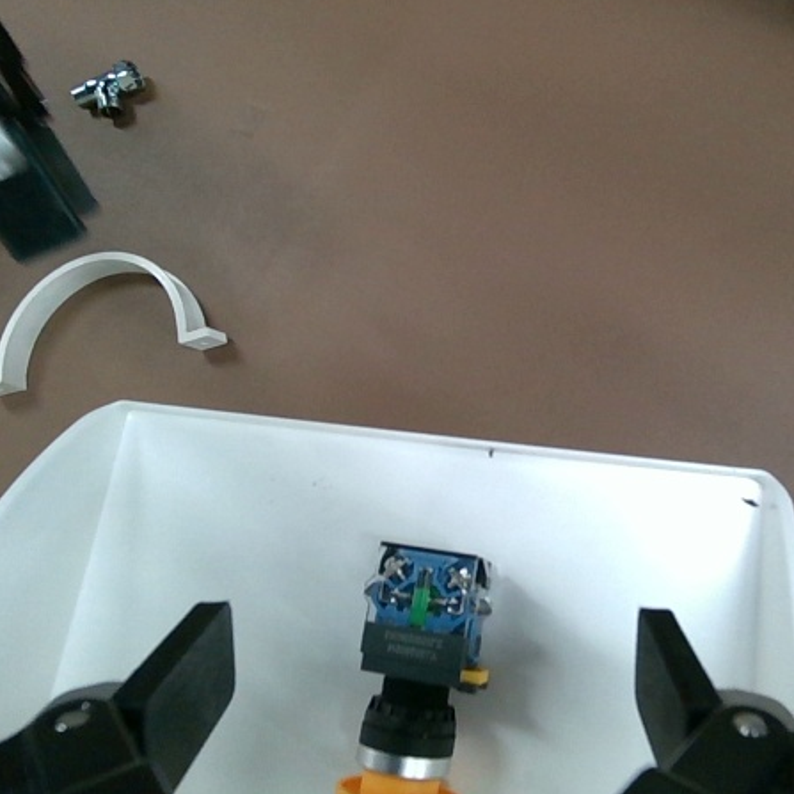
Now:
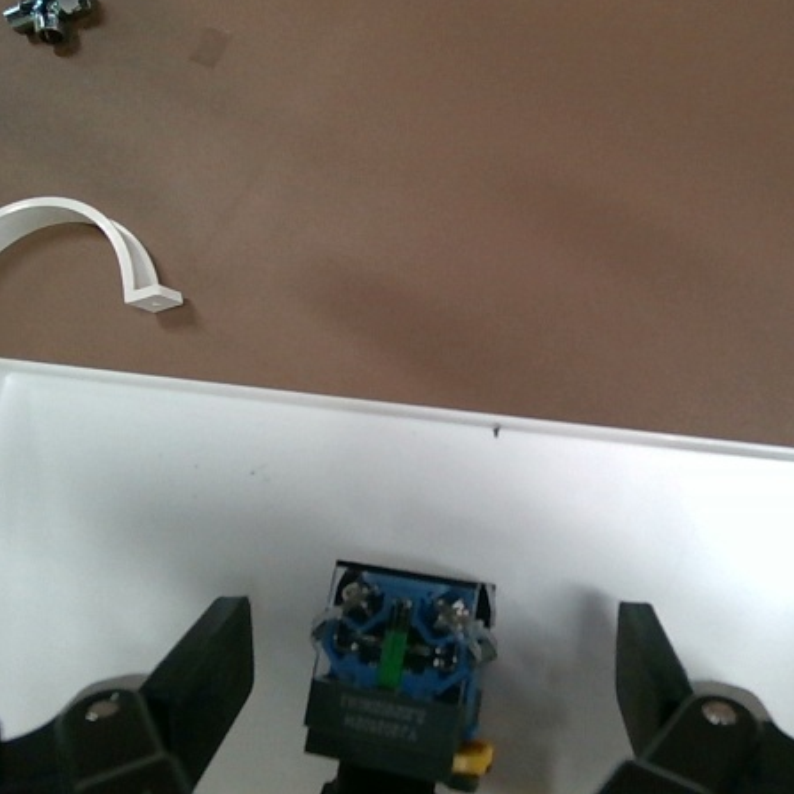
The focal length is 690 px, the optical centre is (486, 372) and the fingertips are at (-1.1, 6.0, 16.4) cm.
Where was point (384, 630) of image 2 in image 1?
[413, 588]
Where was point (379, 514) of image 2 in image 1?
[409, 511]
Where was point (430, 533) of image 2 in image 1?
[442, 529]
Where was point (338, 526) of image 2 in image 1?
[380, 520]
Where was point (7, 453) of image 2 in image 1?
[130, 472]
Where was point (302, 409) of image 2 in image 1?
[351, 437]
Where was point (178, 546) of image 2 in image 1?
[260, 539]
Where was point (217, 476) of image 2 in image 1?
[287, 488]
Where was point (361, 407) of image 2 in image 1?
[393, 436]
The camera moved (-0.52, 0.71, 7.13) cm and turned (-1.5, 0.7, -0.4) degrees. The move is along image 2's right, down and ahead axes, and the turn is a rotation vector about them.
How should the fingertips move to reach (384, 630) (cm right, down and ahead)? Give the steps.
Same point in image 1: (413, 588)
Lens distortion: small
With the camera's turn undone = (413, 588) rotated by (1.5, -0.7, 0.4) degrees = (404, 568)
Parallax in y = 568 − 630 = -62 px
Pixels from centre = 568 − 372 = 196 px
Depth = (focal length × move down − pixels from centre × move ahead) / parallax = (690 × 0.71 − 196 × 7.13) / (-62) = (489.9 − 1397.48) / (-62) = -907.58 / (-62) = 14.6 cm
Right of the camera = (x − centre x) × depth / focal length = (384 − 486) × 14.6 / 690 = -2.2 cm
Down from the camera = (y − centre y) × depth / focal length = (630 − 372) × 14.6 / 690 = 5.5 cm
From the fingertips = (right, down, depth) − fingertips = (-2.2, 5.5, 14.6) − (-1.1, 6.0, 16.4) = (-1.1, -0.5, -1.8) cm
Between the fingers? yes
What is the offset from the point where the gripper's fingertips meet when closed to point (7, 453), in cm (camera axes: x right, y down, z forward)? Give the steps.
Same point in image 1: (130, 472)
Lens distortion: small
With the camera's turn undone = (130, 472) rotated by (1.5, -0.7, 0.4) degrees = (120, 452)
Parallax in x = 120 − 7 = 113 px
Pixels from centre = 120 − 486 = -366 px
Depth = (focal length × move right − pixels from centre × move ahead) / parallax = (690 × (-0.52) − (-366) × 7.13) / 113 = (-358.8 − (-2609.58)) / 113 = 2250.78 / 113 = 19.9 cm
Right of the camera ≈ -14.0 cm
Down from the camera ≈ 2.4 cm
From the fingertips = (right, down, depth) − fingertips = (-14.0, 2.4, 19.9) − (-1.1, 6.0, 16.4) = (-12.9, -3.6, 3.5) cm
Between the fingers? no
